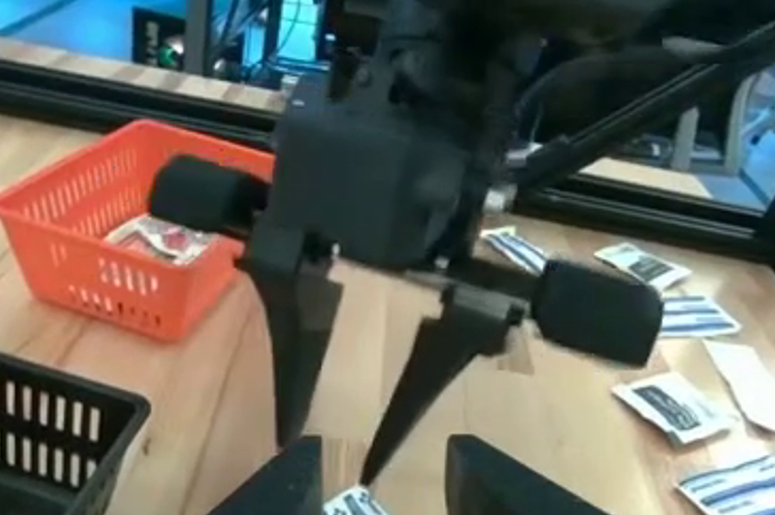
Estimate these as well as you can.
Do the jaws appear to the left of the orange basket at (81,196)? Return a boolean.
=> False
left or right: gripper position relative to the small white packet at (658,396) in the image?
=> left
Down or up in the picture: which way must the orange basket at (81,196) go to end up at the small white packet?
=> down
